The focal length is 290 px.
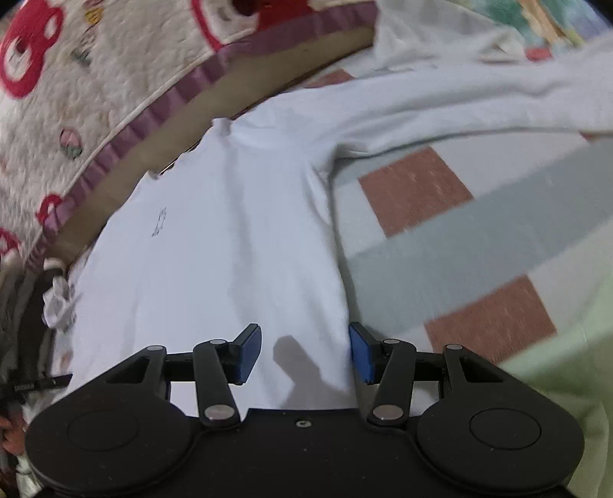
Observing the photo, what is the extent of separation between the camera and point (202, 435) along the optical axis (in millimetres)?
50

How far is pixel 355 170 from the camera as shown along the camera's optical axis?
0.236 meters

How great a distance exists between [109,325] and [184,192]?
216 mm

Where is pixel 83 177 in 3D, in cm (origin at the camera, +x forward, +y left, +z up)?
(45.4, 47.2, 18.7)

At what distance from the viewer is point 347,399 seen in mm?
146

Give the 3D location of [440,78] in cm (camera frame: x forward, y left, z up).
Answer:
(24.3, -15.2, 20.9)

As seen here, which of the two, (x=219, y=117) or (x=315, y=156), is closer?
(x=315, y=156)

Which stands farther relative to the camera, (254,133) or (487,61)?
(254,133)

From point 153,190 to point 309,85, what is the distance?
0.321 meters

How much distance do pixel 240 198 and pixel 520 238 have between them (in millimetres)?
262

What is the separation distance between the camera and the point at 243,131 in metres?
0.374

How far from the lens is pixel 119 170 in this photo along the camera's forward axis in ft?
1.562

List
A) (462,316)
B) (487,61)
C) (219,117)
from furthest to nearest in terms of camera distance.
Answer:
(219,117), (487,61), (462,316)

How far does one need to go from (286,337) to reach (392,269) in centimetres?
8.2

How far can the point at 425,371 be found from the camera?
8.6 cm

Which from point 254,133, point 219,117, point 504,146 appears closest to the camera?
point 504,146

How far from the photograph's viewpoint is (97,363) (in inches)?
11.46

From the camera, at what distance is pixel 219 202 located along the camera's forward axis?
12.27 inches

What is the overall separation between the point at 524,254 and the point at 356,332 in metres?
0.119

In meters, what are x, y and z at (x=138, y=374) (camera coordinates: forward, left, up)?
(0.076, 0.053, -0.035)

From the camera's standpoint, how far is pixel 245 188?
0.989 feet

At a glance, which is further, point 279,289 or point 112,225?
point 112,225

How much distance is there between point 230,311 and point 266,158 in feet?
0.602
